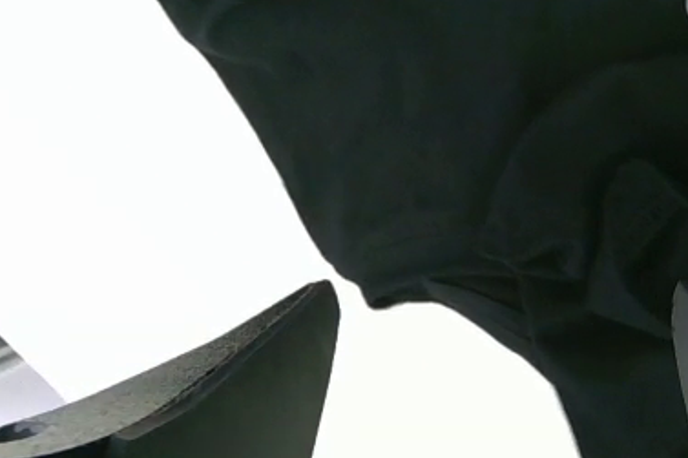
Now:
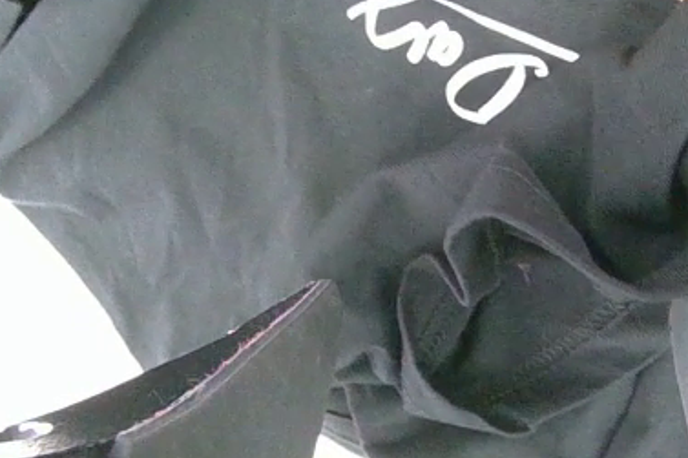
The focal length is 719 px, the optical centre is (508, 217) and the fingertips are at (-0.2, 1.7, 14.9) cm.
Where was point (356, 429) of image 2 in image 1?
[528, 322]
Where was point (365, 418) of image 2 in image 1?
[539, 312]
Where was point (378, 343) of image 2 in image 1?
[577, 239]
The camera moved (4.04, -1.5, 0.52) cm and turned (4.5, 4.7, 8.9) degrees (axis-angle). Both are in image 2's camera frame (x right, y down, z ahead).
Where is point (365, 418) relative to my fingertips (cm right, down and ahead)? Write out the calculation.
Match in image 1: (539, 312)
Lens distortion: small
With the camera's turn undone = (539, 312) rotated by (-4.5, -4.7, -8.9) degrees = (499, 368)
Shift in x = 499 - 365 = 134 px
Pixels from centre = 499 - 508 = -9 px
Depth = (focal length · move right - pixels from centre · move ahead) / shift = (719 · 4.04 - (-9) · 0.52) / 134 = (2904.76 - (-4.68)) / 134 = 2909.44 / 134 = 21.7 cm
Right of the camera = (x - centre x) · depth / focal length = (365 - 508) · 21.7 / 719 = -4.3 cm
Down from the camera = (y - centre y) · depth / focal length = (418 - 217) · 21.7 / 719 = 6.1 cm
From the fingertips = (right, down, depth) - fingertips = (-4.3, 6.1, 21.7) - (-0.2, 1.7, 14.9) = (-4.1, 4.4, 6.8) cm
Between the fingers? no
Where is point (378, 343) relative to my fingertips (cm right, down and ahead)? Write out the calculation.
Match in image 1: (577, 239)
Lens distortion: small
With the camera's turn undone = (577, 239) rotated by (-4.5, -4.7, -8.9) degrees = (525, 289)
Shift in x = 525 - 378 = 147 px
Pixels from centre = 525 - 508 = 17 px
Depth = (focal length · move right - pixels from centre · move ahead) / shift = (719 · 4.04 - 17 · 0.52) / 147 = (2904.76 - 8.84) / 147 = 2895.92 / 147 = 19.7 cm
Right of the camera = (x - centre x) · depth / focal length = (378 - 508) · 19.7 / 719 = -3.6 cm
Down from the camera = (y - centre y) · depth / focal length = (343 - 217) · 19.7 / 719 = 3.5 cm
From the fingertips = (right, down, depth) - fingertips = (-3.6, 3.5, 19.7) - (-0.2, 1.7, 14.9) = (-3.4, 1.8, 4.8) cm
Between the fingers? no
